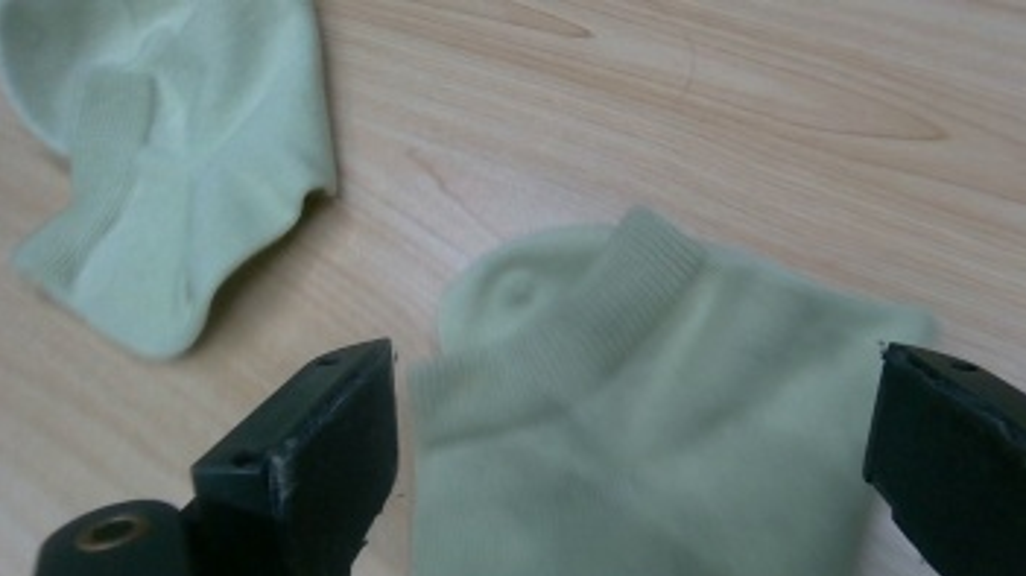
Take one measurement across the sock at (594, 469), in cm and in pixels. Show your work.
True span ≈ 9.4 cm
Opposite edges: (417, 413), (854, 552)
Span in pixels = sqrt((854 - 417)^2 + (552 - 413)^2) = 459 px
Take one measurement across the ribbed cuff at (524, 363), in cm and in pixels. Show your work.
True span ≈ 7.8 cm
Opposite edges: (421, 438), (694, 242)
Span in pixels = sqrt((694 - 421)^2 + (438 - 242)^2) = 336 px
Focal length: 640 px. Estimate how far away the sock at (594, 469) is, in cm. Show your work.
Distance = focal length * true span / span in pixels = 640 * 9.4 / 459 = 13.1 cm
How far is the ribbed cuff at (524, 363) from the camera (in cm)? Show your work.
Distance = focal length * true span / span in pixels = 640 * 7.8 / 336 = 14.9 cm
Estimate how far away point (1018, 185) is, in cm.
14.9
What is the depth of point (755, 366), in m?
0.138
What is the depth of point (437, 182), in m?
0.169
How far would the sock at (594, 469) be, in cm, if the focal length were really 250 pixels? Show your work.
Distance = focal length * true span / span in pixels = 250 * 9.4 / 459 = 5.1 cm
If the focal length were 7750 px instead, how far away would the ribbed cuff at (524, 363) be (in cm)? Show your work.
Distance = focal length * true span / span in pixels = 7750 * 7.8 / 336 = 179.9 cm
